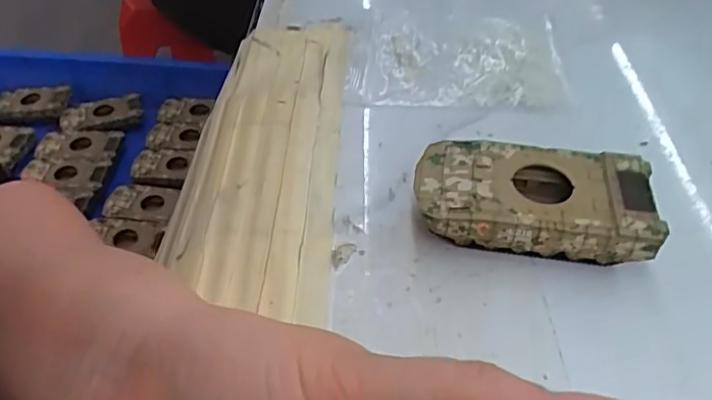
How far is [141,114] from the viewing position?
722 mm

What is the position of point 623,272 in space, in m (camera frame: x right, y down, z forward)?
(0.111, 0.030, 0.241)

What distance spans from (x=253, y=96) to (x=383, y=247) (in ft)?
0.393

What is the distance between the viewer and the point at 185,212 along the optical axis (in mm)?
260

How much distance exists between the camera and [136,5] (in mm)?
924

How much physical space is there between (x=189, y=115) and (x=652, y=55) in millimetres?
518

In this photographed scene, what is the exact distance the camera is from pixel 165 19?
89.5cm

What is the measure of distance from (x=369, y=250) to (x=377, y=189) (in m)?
0.035

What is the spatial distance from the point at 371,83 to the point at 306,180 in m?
0.085

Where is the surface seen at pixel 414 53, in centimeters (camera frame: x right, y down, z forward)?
(3.4, -8.5, 34.0)

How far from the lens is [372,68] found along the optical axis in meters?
0.332

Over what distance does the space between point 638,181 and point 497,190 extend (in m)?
0.060

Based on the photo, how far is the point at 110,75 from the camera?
2.428 feet

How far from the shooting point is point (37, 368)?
0.576 feet

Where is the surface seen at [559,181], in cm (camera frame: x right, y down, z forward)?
(8.9, -0.8, 25.7)

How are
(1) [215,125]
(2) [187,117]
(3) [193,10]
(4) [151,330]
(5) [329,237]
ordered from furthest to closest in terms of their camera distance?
(3) [193,10] > (2) [187,117] > (1) [215,125] > (5) [329,237] > (4) [151,330]

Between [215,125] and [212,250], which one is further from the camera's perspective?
[215,125]

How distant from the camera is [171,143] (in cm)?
68.8

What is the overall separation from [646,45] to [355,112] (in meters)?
0.391

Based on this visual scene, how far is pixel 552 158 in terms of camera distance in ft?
0.836

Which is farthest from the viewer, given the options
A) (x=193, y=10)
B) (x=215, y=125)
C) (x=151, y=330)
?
(x=193, y=10)

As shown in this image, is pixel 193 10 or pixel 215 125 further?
pixel 193 10
